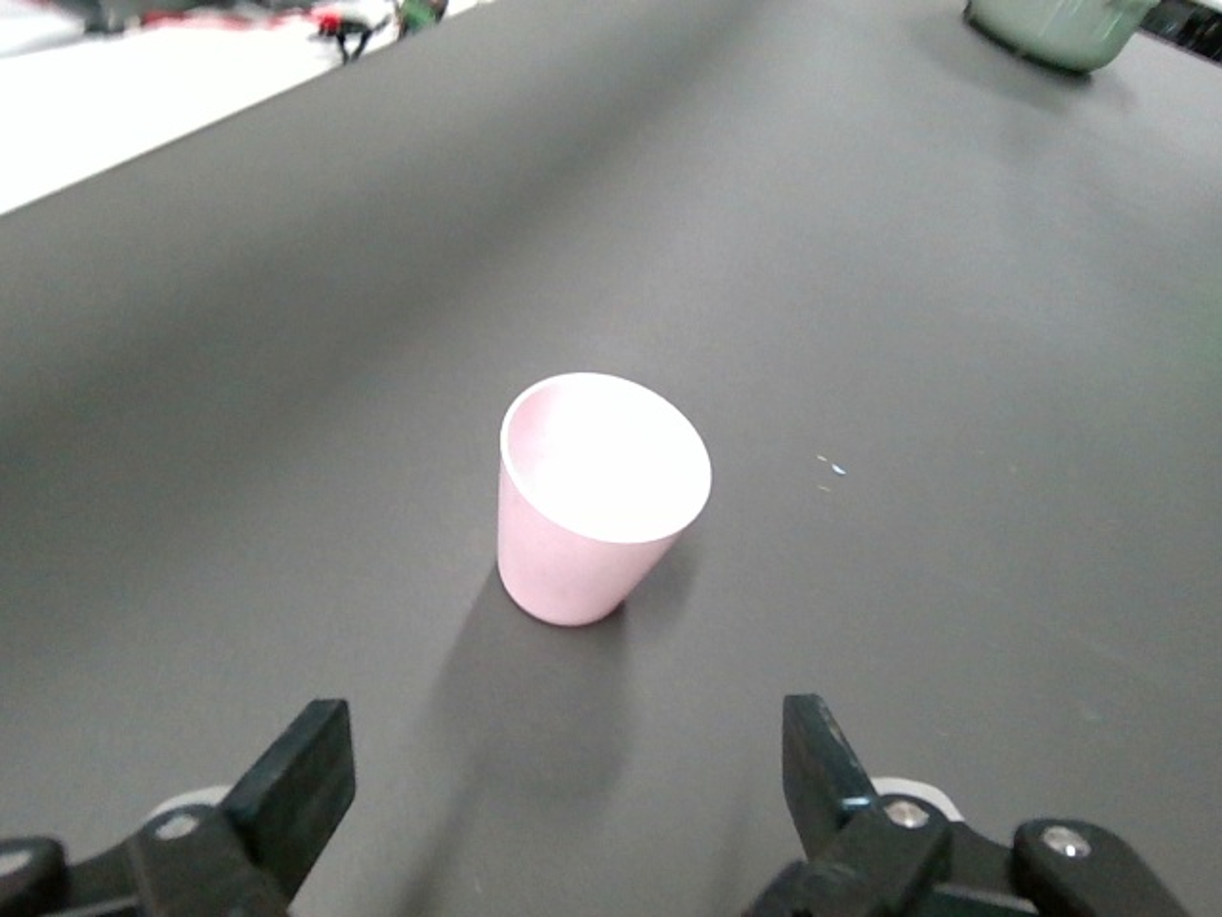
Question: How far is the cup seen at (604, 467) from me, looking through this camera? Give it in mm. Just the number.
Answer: 305

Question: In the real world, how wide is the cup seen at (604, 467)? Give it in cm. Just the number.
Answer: 7.2

